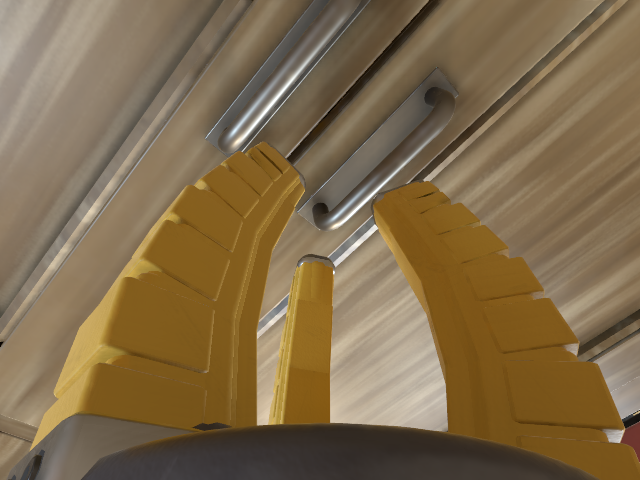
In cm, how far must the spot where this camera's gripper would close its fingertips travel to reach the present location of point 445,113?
7.1

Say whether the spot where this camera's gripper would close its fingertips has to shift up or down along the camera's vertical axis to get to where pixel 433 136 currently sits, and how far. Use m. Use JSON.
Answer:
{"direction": "up", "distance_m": 0.039}

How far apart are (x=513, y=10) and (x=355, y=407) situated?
0.288 meters

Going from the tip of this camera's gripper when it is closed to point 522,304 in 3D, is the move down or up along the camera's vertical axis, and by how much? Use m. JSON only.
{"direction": "down", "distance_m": 0.019}

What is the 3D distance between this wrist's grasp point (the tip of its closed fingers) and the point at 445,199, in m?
0.043

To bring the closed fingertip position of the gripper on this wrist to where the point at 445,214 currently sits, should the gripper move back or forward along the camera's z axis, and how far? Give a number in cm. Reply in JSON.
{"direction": "back", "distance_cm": 2.9}

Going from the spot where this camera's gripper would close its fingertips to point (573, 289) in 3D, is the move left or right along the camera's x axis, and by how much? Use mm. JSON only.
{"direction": "right", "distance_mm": 179}

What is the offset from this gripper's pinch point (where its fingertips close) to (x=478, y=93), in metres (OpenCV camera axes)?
(0.075, -0.067, 0.043)

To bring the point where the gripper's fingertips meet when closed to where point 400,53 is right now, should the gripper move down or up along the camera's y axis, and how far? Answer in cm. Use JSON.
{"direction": "up", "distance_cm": 8.1}

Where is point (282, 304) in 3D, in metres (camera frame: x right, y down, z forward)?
(-0.024, 0.042, 0.234)

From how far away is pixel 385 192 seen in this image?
12.8cm

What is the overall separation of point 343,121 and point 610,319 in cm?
26.5

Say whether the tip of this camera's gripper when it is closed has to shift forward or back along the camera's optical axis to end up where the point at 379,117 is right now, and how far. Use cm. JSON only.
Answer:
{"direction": "forward", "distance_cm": 4.4}

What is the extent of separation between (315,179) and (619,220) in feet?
0.664

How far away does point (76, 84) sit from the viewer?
16.9cm

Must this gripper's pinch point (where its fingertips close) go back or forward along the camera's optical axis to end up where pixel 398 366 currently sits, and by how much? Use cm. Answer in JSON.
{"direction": "forward", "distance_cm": 14.9}

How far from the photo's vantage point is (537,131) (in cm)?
20.0

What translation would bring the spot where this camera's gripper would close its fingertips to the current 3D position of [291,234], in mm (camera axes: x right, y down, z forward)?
(-20, 2, 72)

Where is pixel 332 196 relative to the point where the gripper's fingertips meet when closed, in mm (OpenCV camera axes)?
(3, -18, 61)

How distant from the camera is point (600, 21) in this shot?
0.554ft
